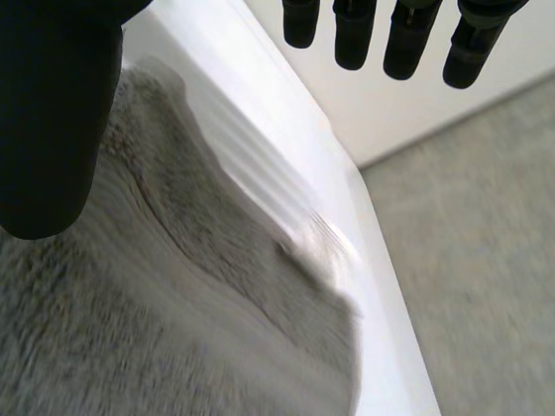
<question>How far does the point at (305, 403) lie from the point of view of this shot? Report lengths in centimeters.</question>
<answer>24.3</answer>
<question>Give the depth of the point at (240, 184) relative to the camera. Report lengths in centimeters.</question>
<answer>29.3</answer>
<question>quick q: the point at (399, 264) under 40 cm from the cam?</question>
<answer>no</answer>
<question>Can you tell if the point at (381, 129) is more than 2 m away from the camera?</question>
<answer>no</answer>
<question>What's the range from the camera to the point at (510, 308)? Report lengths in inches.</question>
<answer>22.9</answer>
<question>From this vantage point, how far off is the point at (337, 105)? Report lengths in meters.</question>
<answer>0.741</answer>
